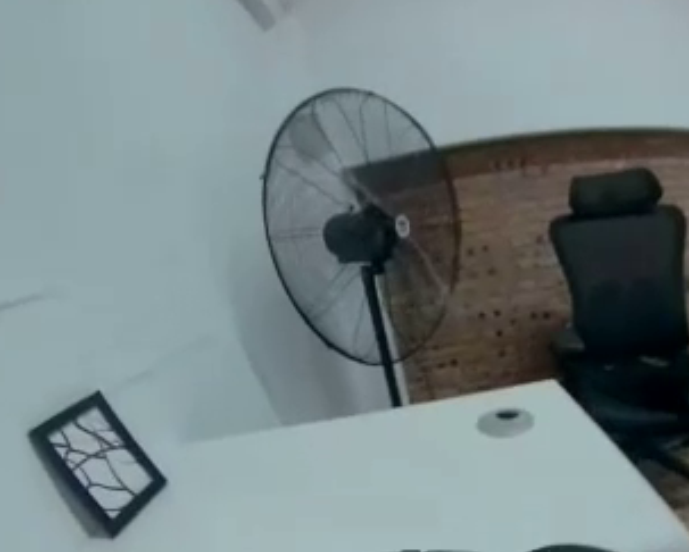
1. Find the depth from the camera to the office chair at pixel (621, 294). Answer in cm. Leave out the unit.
99.4
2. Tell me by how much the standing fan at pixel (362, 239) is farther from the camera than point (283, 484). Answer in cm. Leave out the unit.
64.5
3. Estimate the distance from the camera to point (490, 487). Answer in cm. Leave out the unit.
23.9
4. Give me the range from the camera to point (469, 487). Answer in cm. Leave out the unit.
24.7
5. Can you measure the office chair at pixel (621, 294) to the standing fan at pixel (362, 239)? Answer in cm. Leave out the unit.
92.1
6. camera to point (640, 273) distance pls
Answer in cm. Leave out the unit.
96.8
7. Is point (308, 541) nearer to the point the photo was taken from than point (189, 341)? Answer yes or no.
Yes.
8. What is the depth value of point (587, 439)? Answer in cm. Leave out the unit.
25.4
